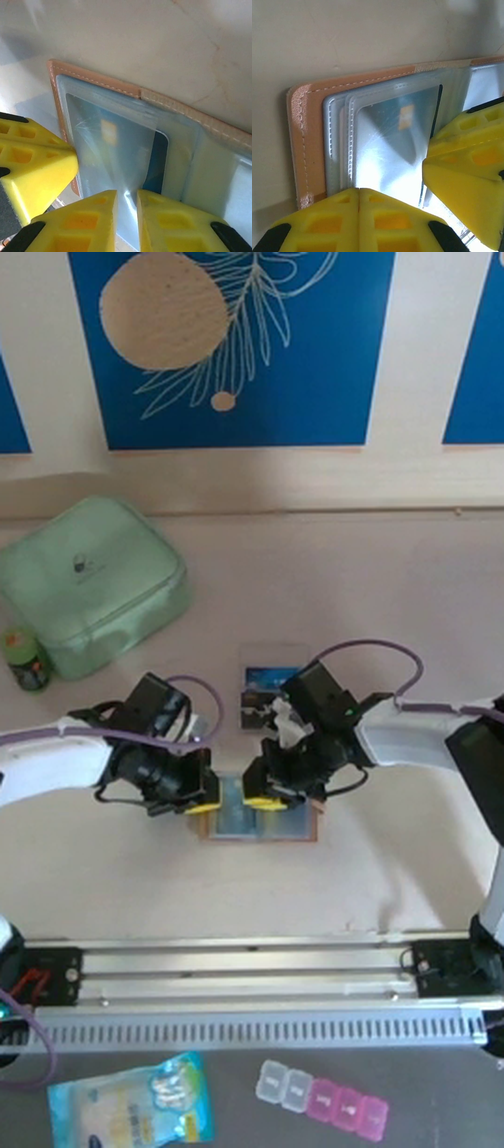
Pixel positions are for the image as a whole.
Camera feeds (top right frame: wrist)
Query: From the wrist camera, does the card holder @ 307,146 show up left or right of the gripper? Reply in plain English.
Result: Left for the card holder @ 307,146.
